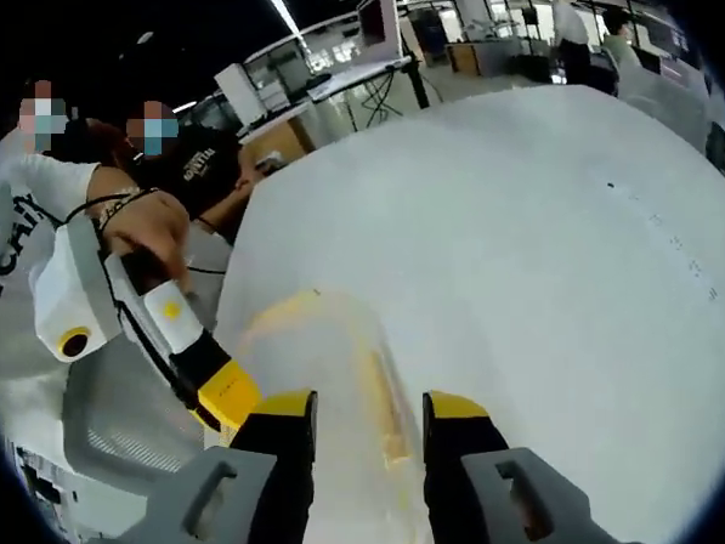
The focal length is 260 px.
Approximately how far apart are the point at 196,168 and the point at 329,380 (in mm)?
927

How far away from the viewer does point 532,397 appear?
137 millimetres

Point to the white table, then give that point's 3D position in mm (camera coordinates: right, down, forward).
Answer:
[513,253], at (144, -19, 217)

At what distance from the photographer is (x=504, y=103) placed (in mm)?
464

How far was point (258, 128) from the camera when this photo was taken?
1.576 metres

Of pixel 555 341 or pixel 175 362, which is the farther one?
pixel 555 341

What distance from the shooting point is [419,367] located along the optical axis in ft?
0.614

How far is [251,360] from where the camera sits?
0.832ft

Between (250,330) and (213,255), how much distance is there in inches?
8.45

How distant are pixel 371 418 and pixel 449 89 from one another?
4.149 metres

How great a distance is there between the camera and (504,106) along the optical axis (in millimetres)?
454

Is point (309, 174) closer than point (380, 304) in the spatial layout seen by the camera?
No

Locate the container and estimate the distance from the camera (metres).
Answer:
(318,351), 0.230 metres

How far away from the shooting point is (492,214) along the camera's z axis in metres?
0.257

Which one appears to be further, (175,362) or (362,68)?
(362,68)

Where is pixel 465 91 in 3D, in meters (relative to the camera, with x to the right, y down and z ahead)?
(1.415, -2.523, 2.716)

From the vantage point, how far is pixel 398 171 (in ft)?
1.255

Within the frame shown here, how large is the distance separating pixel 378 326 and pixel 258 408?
0.495ft

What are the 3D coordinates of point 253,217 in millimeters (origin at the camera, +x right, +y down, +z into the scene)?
(-224, -112, 487)
